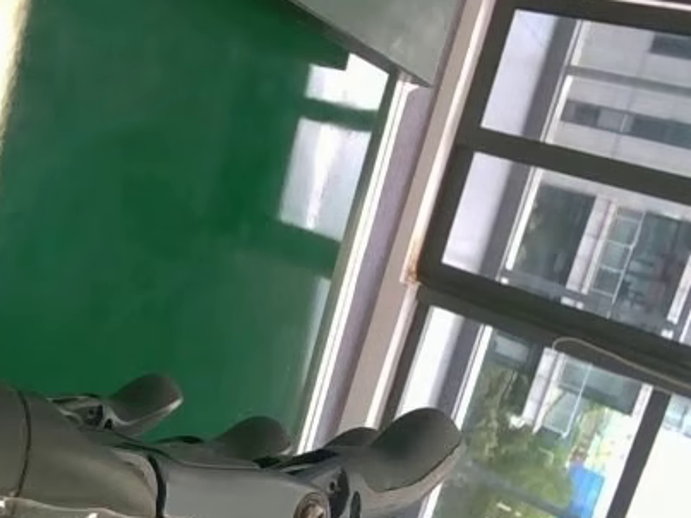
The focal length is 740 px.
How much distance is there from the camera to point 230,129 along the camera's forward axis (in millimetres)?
529

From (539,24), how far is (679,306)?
1072mm

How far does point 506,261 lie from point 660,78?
30.56 inches

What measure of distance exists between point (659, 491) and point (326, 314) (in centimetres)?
204.7

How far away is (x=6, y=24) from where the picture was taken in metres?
0.341

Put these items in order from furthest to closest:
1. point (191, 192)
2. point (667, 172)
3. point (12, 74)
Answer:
point (667, 172) > point (191, 192) > point (12, 74)

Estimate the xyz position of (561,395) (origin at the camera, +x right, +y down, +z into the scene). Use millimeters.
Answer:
(710, 454, 2554)

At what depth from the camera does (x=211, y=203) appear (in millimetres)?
534

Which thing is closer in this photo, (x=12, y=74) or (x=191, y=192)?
(x=12, y=74)

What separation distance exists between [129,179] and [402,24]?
32.8 cm

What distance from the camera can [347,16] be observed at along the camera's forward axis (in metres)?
0.577

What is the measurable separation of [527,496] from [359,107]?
7.209 feet

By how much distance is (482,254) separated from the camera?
271.3 cm

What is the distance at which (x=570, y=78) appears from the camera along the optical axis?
2638 millimetres

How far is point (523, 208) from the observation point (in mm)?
2669

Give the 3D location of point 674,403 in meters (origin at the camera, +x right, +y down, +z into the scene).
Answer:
(1.014, 0.450, 2.416)

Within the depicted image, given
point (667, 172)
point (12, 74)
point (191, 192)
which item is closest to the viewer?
point (12, 74)

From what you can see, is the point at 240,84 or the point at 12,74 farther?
the point at 240,84

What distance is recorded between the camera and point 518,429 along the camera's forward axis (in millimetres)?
2607

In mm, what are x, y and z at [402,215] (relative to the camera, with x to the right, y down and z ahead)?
(188, -151, 2589)

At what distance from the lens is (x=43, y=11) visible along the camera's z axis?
359mm

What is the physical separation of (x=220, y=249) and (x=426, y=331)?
7.364ft
